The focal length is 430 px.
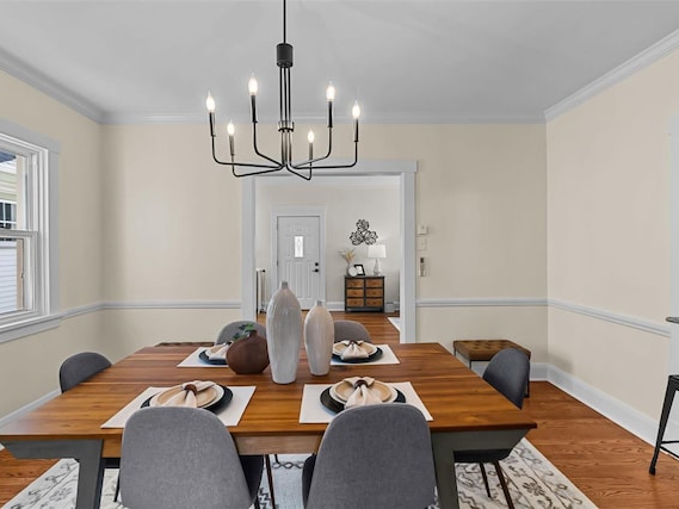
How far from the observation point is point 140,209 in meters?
3.84

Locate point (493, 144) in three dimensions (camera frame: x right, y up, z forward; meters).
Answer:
(1.43, 1.02, 4.00)

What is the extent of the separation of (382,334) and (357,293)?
2018 mm

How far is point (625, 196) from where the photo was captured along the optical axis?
9.83ft

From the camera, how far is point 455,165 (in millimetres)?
3993

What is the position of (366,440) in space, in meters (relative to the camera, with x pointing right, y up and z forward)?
(0.08, -0.53, 1.22)

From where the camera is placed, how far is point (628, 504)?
2.11 meters

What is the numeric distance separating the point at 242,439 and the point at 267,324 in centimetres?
51

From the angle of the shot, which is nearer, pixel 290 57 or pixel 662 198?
pixel 290 57

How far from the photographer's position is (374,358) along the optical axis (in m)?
2.12

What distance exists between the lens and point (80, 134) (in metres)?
3.51

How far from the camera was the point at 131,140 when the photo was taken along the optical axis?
3.83 metres

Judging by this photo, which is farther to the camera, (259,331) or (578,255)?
(578,255)

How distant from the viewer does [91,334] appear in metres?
3.66

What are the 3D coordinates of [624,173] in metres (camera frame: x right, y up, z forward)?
(1.97, 0.56, 3.01)

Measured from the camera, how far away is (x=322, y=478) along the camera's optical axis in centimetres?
124

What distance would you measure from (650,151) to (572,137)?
35.1 inches

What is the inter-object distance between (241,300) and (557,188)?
3.03m

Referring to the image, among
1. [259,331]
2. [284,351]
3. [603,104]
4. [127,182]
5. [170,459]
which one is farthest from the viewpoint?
[127,182]

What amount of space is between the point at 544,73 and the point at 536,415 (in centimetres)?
248

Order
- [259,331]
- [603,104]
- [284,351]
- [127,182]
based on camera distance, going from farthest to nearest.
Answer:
[127,182], [603,104], [259,331], [284,351]

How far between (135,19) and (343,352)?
2.06 metres
